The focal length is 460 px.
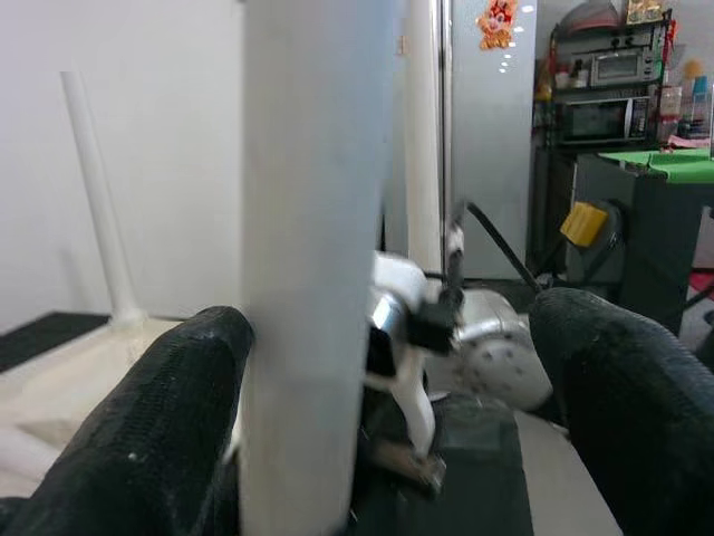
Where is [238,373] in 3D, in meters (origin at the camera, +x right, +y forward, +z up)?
(-0.024, 0.088, -0.021)

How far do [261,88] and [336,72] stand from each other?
15mm

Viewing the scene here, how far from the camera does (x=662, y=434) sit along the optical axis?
0.204ft

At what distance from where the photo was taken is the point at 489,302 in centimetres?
27.9

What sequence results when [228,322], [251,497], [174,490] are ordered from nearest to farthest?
[174,490]
[228,322]
[251,497]

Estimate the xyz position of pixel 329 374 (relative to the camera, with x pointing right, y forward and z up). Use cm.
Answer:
(-0.7, 10.5, -2.5)

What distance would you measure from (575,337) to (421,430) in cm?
13.4

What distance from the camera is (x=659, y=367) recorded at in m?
0.066

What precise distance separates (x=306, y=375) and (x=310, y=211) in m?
0.037

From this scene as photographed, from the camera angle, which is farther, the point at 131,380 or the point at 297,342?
the point at 297,342

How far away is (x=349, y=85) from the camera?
8.7cm

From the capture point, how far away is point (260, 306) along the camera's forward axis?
0.099m

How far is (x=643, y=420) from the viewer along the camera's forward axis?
0.066 metres

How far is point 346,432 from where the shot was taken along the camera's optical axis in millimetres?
115

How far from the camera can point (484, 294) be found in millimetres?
291

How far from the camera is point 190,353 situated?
0.076 m

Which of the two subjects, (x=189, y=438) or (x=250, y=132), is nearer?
(x=189, y=438)

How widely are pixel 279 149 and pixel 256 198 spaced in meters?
0.012

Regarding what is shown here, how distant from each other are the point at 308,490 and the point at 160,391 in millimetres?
68

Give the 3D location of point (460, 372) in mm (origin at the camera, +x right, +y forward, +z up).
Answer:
(59, 270, -63)

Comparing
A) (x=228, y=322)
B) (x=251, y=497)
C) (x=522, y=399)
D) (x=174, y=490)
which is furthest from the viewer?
(x=522, y=399)

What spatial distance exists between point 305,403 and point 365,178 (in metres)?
0.053

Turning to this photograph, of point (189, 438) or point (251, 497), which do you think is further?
point (251, 497)
